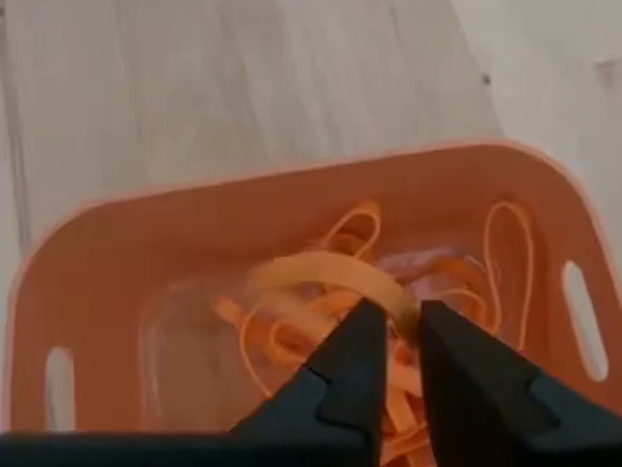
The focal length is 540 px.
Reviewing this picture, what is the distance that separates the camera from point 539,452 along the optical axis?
0.06m

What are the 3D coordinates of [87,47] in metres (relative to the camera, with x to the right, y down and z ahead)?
(-0.094, -0.079, 0.236)

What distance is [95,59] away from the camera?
9.21 inches

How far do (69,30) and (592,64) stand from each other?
0.22 meters

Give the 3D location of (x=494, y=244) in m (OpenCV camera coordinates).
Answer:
(0.059, 0.003, 0.169)

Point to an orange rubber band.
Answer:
(304, 277)

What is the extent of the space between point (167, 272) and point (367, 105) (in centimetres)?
10.0

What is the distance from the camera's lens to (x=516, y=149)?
0.468ft

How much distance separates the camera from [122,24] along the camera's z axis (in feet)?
0.78

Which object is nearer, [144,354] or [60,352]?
[60,352]

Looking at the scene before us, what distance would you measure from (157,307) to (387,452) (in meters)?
0.09

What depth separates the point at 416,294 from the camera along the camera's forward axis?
0.615 ft

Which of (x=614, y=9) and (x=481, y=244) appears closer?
(x=481, y=244)

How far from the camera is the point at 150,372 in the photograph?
190mm

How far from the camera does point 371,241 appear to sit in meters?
0.17

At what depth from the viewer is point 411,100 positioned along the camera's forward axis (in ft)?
0.71

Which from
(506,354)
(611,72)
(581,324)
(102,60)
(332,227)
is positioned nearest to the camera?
(506,354)

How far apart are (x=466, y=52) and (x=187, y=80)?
116 mm
